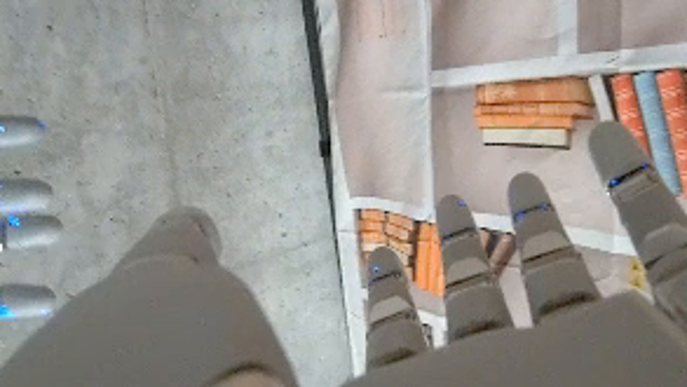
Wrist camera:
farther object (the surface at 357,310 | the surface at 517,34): The surface at 357,310.
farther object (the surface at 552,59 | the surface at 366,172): The surface at 366,172.
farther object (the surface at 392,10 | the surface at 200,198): The surface at 200,198.
